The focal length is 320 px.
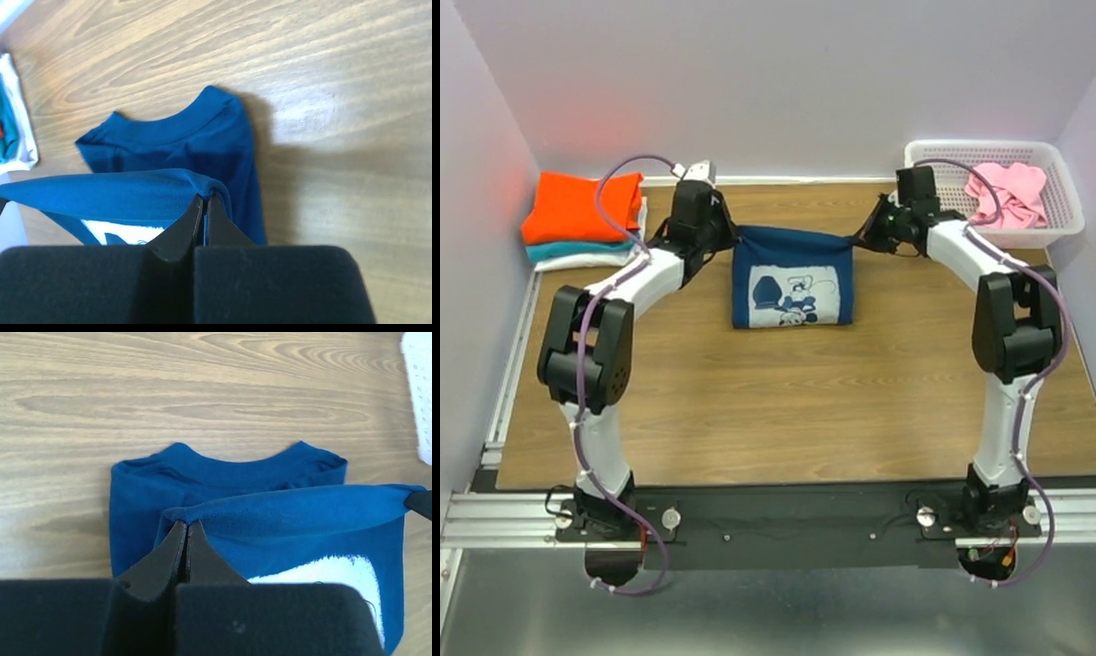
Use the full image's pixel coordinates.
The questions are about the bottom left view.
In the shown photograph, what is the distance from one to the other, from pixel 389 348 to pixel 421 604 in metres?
0.344

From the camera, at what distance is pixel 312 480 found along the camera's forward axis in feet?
1.094

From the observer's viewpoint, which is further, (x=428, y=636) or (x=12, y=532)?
(x=428, y=636)

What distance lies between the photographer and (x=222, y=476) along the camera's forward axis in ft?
0.966

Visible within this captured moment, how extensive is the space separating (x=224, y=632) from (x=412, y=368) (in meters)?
0.526

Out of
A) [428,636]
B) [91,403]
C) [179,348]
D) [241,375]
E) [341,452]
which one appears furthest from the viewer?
[428,636]

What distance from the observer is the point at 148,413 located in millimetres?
271

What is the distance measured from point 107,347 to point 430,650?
502mm

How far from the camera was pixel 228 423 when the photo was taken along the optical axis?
12.12 inches

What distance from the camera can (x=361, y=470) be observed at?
0.389m

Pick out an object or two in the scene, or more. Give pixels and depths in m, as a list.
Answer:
- collar (222, 464): 0.296 m

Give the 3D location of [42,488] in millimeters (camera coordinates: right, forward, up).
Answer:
(-127, 226, 4)

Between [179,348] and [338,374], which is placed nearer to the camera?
[179,348]

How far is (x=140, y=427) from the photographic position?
266mm

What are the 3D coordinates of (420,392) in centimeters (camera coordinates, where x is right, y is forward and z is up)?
(27.5, 43.1, 13.5)

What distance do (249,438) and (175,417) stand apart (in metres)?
0.079

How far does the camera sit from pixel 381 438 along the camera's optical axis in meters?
0.414

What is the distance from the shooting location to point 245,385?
32.3cm
